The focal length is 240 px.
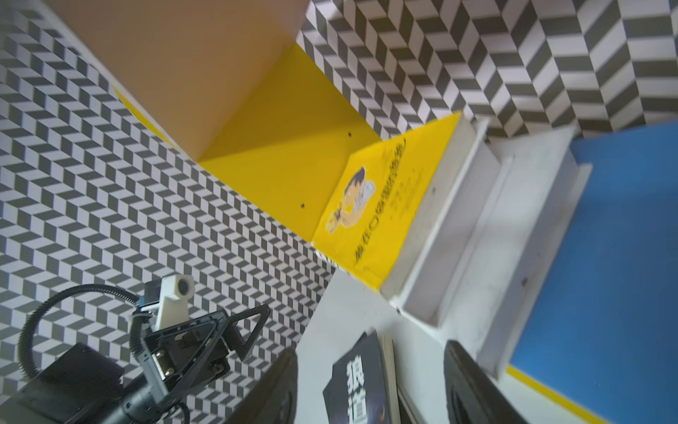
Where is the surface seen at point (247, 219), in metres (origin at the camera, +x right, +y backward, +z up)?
(-0.276, -0.669, -0.007)

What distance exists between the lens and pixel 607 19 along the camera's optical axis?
0.708ft

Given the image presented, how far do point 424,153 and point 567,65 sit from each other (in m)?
0.208

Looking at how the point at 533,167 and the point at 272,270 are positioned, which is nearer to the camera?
the point at 533,167

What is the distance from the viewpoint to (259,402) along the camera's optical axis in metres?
0.061

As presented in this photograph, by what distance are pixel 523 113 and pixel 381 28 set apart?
219 millimetres

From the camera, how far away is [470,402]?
69mm

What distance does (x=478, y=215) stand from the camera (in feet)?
0.635

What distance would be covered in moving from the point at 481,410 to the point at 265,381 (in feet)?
0.194

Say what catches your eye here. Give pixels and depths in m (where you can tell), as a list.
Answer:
- blue floor (605, 256)
- yellow cartoon book (371, 206): 0.235 m

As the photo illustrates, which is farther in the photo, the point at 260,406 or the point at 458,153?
the point at 458,153

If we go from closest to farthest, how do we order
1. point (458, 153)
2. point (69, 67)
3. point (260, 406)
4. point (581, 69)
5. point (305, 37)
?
point (260, 406)
point (458, 153)
point (581, 69)
point (305, 37)
point (69, 67)

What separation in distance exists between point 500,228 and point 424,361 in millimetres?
264

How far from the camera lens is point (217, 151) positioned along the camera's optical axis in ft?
0.876

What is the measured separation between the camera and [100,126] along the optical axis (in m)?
0.513

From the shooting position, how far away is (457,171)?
18.1 centimetres

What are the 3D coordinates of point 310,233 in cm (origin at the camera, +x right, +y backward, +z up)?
(-4.6, -31.9, -2.1)

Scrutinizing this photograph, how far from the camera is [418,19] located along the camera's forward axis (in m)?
0.294
